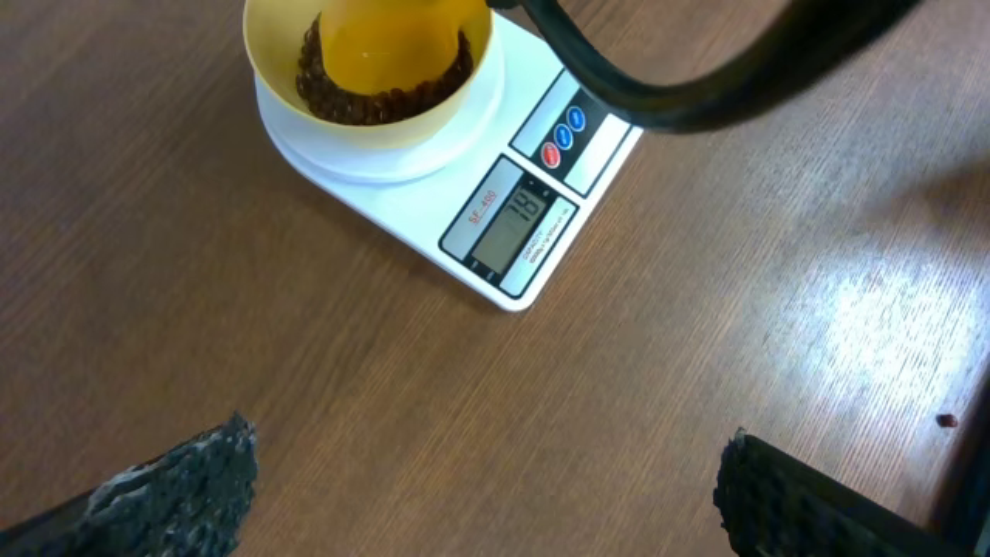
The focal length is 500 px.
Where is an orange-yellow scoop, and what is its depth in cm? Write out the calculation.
Location: (390, 37)
Endpoints: (322, 47), (457, 47)
Apparent span = 457 - 322 = 135 px
Physical span ≈ 6.8 cm
Depth = focal length × physical span / apparent span = 500 × 6.8 / 135 = 25.2 cm
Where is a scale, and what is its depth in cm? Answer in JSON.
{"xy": [486, 195], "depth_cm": 28.8}
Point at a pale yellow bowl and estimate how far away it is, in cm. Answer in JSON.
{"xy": [273, 51], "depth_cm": 24.5}
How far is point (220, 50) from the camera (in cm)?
32.9
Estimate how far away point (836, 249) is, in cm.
31.1
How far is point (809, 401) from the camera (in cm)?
29.0
